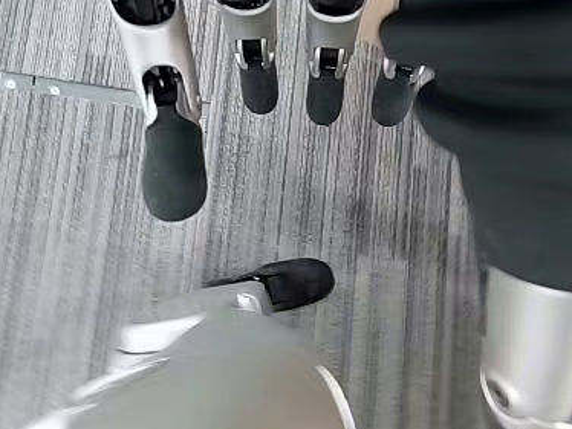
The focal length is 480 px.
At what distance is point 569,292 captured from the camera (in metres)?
0.064

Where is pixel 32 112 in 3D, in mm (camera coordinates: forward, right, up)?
(634, -331, 134)

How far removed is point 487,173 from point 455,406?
684 millimetres

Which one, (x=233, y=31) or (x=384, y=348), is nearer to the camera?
(x=233, y=31)

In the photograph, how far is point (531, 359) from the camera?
0.245ft

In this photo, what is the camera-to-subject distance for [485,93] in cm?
5.9

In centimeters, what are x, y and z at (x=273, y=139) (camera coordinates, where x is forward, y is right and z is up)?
(66.3, -1.8, 10.4)

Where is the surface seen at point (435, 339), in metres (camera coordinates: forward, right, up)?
(0.661, 0.208, -0.175)

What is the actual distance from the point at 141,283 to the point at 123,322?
55 mm

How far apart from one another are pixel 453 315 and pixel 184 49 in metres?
0.631

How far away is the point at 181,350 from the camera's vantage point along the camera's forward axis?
19.0 centimetres

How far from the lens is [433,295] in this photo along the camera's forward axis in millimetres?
668

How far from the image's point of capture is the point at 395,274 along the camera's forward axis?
0.663 meters

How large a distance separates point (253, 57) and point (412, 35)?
118 millimetres

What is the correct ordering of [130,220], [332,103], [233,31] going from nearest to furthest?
[233,31] → [332,103] → [130,220]

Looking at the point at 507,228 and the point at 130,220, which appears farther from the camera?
the point at 130,220

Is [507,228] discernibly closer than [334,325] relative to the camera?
Yes

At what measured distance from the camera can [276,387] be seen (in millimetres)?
162

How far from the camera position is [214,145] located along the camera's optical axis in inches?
25.70

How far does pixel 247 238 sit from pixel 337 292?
14.3 cm

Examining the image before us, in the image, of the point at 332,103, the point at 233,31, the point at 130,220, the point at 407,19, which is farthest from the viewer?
the point at 130,220

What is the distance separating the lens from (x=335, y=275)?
2.134 ft

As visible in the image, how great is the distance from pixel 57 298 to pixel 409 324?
0.465 m
